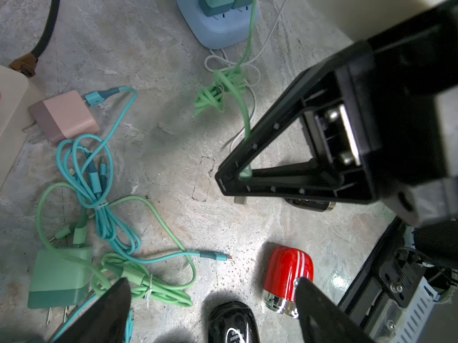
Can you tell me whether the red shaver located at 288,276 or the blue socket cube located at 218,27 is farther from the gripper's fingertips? The blue socket cube
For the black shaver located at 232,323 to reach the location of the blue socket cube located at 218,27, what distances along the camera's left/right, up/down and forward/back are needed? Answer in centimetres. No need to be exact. 1 centimetre left, then 33 centimetres up, then 5 centimetres forward
